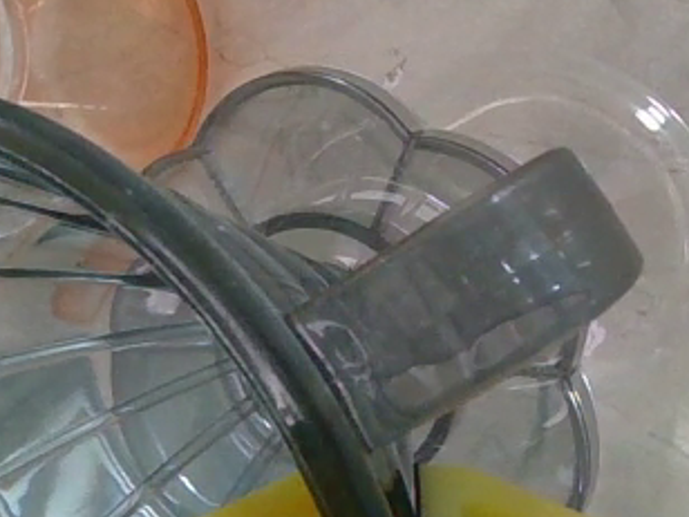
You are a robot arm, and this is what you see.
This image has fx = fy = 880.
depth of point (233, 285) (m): 0.068
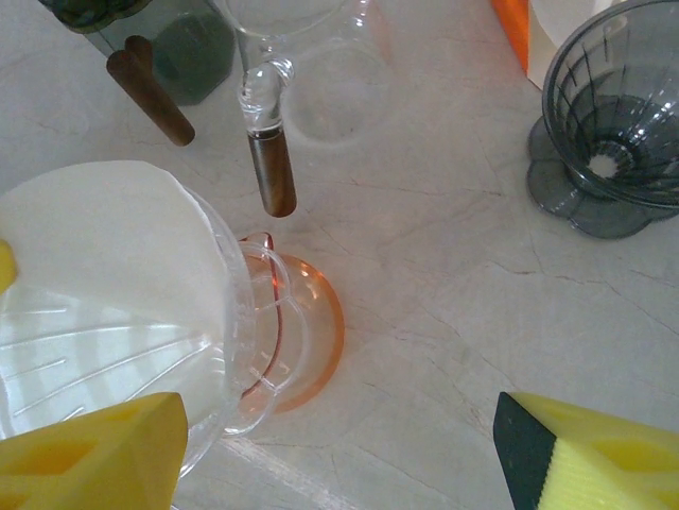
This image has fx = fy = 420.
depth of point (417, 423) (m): 0.258
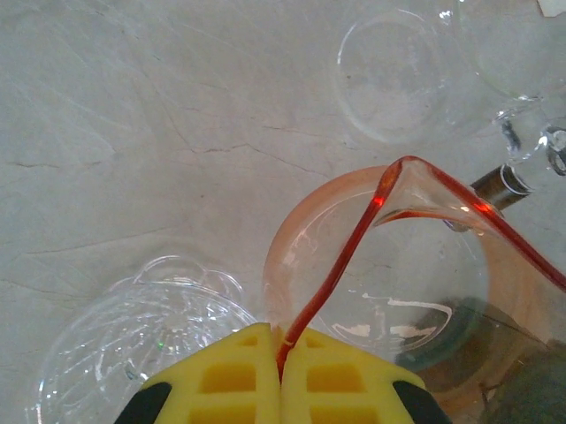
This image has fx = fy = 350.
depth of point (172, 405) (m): 0.056
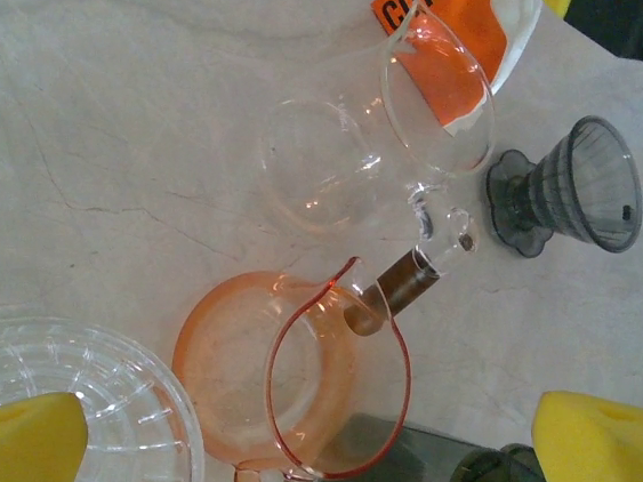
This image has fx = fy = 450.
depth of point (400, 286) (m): 0.229
